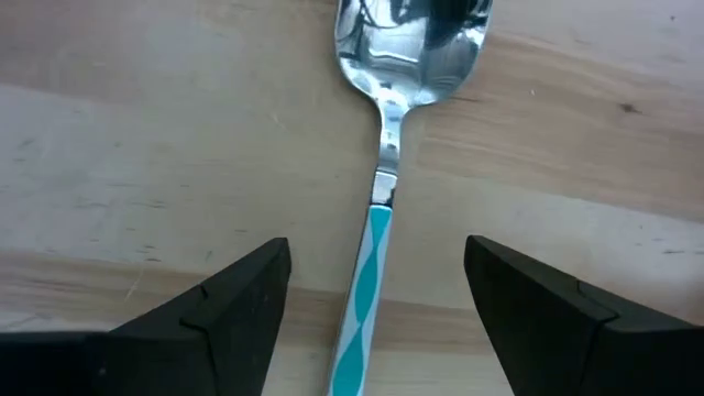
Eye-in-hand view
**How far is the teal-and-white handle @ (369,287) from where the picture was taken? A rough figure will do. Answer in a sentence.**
The camera is 11 cm from the teal-and-white handle @ (369,287).

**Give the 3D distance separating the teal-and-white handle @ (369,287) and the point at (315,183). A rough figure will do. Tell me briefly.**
Just about 4 cm.

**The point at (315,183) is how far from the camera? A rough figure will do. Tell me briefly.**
Roughly 12 cm from the viewpoint.

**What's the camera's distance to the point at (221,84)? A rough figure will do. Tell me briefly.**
Somewhere near 11 cm.

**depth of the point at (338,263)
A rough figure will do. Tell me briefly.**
Estimated at 12 cm.

